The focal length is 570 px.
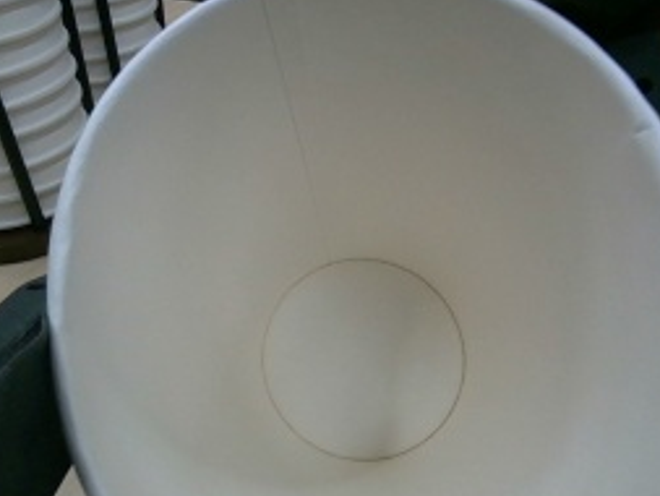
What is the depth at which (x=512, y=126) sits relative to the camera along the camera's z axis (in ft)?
0.27

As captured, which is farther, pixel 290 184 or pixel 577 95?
pixel 290 184

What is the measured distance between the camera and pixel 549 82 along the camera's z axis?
0.07 meters

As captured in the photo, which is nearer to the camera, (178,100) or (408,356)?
(178,100)

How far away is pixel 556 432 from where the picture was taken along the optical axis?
8.1 cm

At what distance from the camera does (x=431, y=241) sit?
0.356 ft

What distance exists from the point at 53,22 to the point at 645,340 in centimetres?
25.9

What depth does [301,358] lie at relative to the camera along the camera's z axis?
12.7cm

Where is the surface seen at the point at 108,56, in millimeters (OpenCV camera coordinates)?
(-126, -108, 311)

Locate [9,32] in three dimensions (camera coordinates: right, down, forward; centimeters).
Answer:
(-13.1, -8.8, 22.2)

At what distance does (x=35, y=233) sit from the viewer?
0.27m

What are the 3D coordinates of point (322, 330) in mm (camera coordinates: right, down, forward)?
(-2, 19, 128)

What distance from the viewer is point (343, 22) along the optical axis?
79 millimetres

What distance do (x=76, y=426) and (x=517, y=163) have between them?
0.230 feet

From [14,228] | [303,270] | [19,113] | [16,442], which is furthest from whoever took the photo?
[14,228]

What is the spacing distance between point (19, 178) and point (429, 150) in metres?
0.22

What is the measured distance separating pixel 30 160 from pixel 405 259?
0.685 feet

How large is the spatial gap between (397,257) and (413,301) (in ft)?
0.04

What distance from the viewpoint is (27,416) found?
2.59 inches

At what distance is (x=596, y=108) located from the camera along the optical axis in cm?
7.1

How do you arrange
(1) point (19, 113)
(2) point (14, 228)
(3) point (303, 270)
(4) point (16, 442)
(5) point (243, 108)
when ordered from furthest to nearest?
1. (2) point (14, 228)
2. (1) point (19, 113)
3. (3) point (303, 270)
4. (5) point (243, 108)
5. (4) point (16, 442)

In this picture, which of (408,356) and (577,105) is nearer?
(577,105)

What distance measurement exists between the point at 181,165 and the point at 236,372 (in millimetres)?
45
